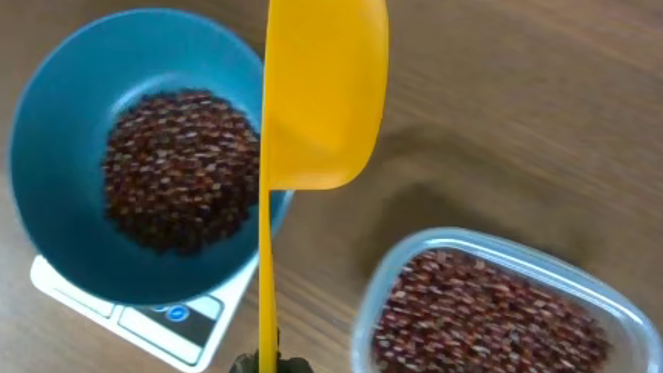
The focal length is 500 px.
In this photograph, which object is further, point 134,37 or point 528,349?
point 528,349

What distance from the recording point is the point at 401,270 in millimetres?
314

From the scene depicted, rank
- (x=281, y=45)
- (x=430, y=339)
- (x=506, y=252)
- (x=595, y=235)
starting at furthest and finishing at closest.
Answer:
(x=595, y=235) > (x=430, y=339) > (x=506, y=252) > (x=281, y=45)

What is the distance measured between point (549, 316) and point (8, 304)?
399mm

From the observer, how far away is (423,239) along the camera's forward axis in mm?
294

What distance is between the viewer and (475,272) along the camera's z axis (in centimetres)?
32.0

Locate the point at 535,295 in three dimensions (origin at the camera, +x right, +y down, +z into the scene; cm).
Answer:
(12.6, 6.8, 32.4)

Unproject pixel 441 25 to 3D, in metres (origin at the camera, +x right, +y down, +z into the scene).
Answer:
(0.078, -0.116, 0.374)

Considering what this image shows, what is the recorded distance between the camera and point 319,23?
0.395 feet

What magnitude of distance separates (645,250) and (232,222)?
28.1cm

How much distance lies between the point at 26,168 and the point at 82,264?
67mm

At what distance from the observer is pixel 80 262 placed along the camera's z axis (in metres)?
0.286

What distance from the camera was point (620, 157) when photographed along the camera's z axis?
36.4 centimetres

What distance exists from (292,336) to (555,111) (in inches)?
9.69

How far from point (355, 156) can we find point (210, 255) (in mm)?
221

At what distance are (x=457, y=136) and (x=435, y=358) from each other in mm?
154

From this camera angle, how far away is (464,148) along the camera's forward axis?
368 millimetres

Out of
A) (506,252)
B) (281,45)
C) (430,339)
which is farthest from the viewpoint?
(430,339)

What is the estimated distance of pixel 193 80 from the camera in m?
0.334

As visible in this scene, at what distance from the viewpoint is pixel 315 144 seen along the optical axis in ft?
0.404

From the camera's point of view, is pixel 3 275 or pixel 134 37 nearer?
pixel 134 37

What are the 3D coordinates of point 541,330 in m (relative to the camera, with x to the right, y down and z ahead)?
(0.131, 0.091, 0.327)

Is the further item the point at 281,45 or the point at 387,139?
the point at 387,139
